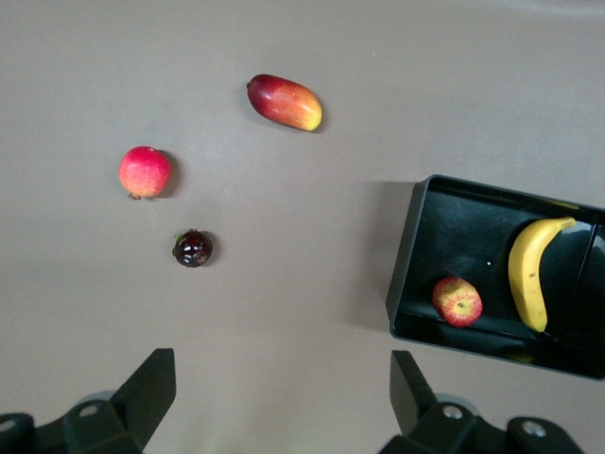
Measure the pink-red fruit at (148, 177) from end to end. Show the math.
Real span ≈ 7.7 cm
Opposite edges: (131, 149), (158, 193)
Span in the image = √((158 - 131)² + (193 - 149)²) = 52 px
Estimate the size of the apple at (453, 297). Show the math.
Real span ≈ 7.9 cm
Opposite edges: (438, 282), (476, 320)
Span in the image = √((476 - 438)² + (320 - 282)²) = 54 px
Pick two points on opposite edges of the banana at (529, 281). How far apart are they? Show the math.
Real span ≈ 16.2 cm
Opposite edges: (520, 316), (548, 218)
Span in the image = √((548 - 520)² + (316 - 218)²) = 102 px
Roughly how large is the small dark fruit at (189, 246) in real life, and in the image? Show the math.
Real span ≈ 5.8 cm
Opposite edges: (176, 240), (209, 257)
Span in the image = √((209 - 176)² + (257 - 240)²) = 37 px
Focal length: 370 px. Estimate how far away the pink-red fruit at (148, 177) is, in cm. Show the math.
Depth = focal length × real span / span in the image = 370 × 7.7 / 52 = 54.8 cm
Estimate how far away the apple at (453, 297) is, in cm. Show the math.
Depth = focal length × real span / span in the image = 370 × 7.9 / 54 = 54.1 cm
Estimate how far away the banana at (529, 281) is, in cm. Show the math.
Depth = focal length × real span / span in the image = 370 × 16.2 / 102 = 58.8 cm
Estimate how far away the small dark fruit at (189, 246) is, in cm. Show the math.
Depth = focal length × real span / span in the image = 370 × 5.8 / 37 = 58.0 cm
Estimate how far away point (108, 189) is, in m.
0.627
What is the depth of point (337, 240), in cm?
61.9
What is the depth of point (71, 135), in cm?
61.7
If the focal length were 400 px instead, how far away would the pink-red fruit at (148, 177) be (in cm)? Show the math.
Depth = focal length × real span / span in the image = 400 × 7.7 / 52 = 59.2 cm
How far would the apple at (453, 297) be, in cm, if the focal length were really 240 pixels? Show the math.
Depth = focal length × real span / span in the image = 240 × 7.9 / 54 = 35.1 cm
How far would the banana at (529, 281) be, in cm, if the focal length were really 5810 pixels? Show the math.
Depth = focal length × real span / span in the image = 5810 × 16.2 / 102 = 922.8 cm
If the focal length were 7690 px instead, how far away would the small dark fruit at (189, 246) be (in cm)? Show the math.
Depth = focal length × real span / span in the image = 7690 × 5.8 / 37 = 1205.5 cm
